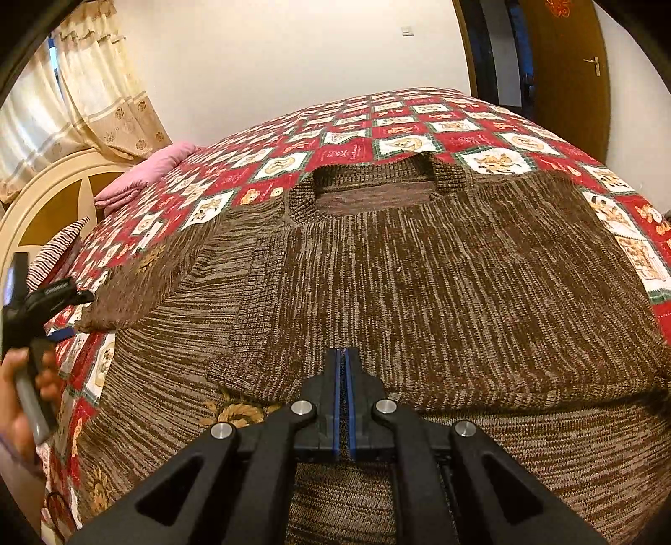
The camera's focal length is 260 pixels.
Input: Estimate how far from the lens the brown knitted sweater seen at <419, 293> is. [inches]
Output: Approximately 5.1 inches.
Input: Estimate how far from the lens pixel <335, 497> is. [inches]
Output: Approximately 3.0 inches.
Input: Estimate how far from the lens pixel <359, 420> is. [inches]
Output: Approximately 2.9 inches.
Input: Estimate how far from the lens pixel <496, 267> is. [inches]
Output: Approximately 4.8 inches.
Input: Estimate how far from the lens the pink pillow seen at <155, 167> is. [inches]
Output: Approximately 37.1 inches.
